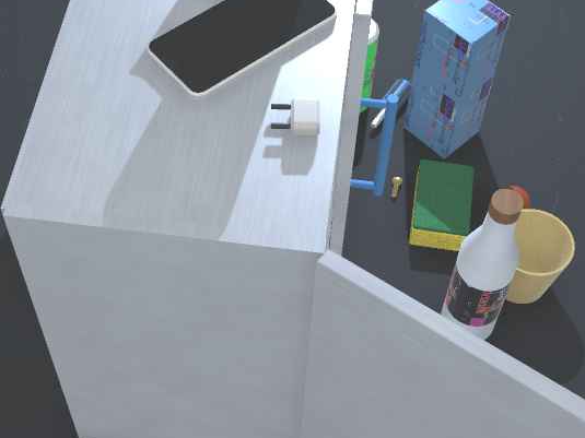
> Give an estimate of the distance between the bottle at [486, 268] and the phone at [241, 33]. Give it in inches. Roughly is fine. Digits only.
15
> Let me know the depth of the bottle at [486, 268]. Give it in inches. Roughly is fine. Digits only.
42
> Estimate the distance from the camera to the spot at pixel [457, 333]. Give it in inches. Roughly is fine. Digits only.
29
